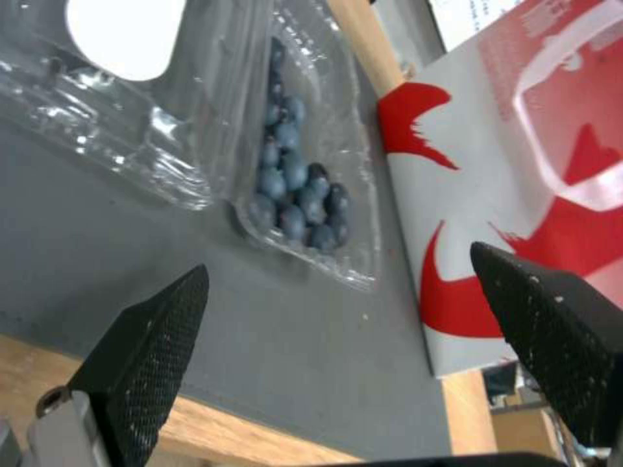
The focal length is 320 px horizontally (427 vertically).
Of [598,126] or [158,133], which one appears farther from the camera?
[598,126]

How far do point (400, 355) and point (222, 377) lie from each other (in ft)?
0.68

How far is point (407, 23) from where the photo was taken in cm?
263.0

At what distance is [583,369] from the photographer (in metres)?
0.07

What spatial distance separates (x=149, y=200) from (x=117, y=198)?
0.01m

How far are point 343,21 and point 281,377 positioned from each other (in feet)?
1.33

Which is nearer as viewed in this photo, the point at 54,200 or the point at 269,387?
the point at 54,200

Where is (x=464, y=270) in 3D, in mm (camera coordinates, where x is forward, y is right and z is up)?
(340, 169, -27)

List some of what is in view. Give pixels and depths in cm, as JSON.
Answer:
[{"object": "bag", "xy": [520, 195], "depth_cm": 31.0}]

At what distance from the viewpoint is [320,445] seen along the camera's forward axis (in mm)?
184

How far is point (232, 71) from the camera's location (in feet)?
0.66

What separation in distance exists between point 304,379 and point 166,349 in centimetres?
10.9

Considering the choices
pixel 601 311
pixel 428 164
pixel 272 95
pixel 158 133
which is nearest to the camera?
pixel 601 311

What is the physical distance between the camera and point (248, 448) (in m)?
0.14

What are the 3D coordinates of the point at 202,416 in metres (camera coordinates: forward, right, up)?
(0.130, -0.044, -0.056)

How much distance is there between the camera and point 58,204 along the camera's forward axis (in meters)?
0.11

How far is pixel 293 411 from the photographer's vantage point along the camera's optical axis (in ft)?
0.56

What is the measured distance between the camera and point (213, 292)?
5.92 inches
